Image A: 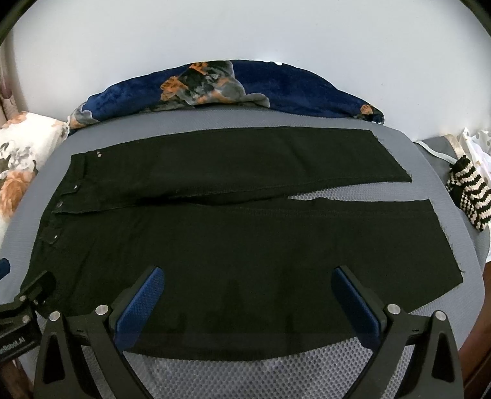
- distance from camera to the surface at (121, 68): 16.9 inches
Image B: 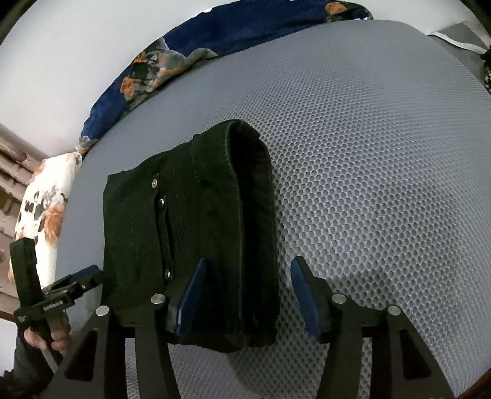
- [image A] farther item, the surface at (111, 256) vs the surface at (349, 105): The surface at (349, 105)
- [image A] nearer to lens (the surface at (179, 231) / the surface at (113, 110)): The surface at (179, 231)
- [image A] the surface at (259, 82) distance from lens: 16.7 inches
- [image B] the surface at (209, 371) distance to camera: 4.4 inches
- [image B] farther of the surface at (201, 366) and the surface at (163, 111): The surface at (163, 111)
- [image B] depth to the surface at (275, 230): 5.6 inches
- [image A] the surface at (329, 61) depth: 17.1 inches
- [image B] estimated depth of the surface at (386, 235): 4.2 inches
